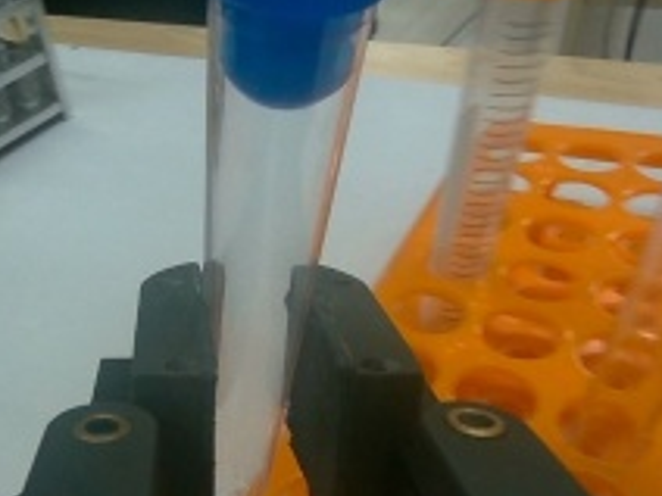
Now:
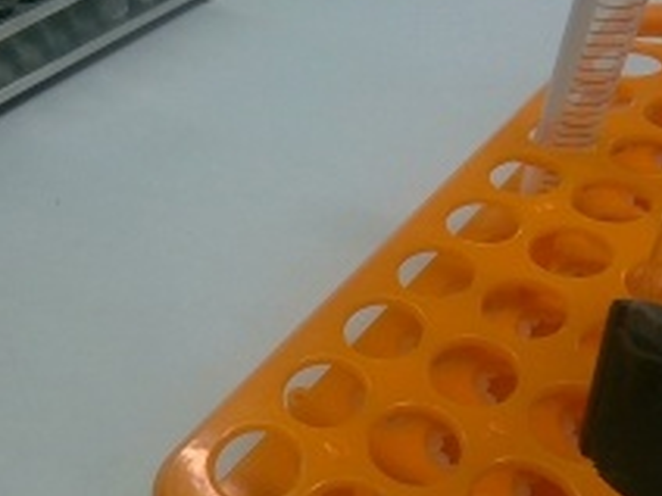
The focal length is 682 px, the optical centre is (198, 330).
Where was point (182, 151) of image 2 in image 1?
[59, 283]
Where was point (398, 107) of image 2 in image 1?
hidden
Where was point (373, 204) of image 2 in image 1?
hidden
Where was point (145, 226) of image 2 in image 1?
[27, 375]
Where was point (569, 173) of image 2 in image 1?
[472, 306]
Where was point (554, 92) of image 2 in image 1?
[445, 223]
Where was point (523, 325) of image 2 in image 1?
hidden
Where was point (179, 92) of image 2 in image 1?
[48, 217]
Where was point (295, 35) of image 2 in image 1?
[162, 151]
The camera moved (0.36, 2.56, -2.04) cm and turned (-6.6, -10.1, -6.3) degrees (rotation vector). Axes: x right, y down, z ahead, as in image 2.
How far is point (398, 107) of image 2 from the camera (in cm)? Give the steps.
Match in image 1: hidden, so can't triangulate
Depth by eye ≈ 30.3 cm
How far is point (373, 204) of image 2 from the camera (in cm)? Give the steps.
Match in image 1: hidden, so can't triangulate
Depth by eye ≈ 26.3 cm
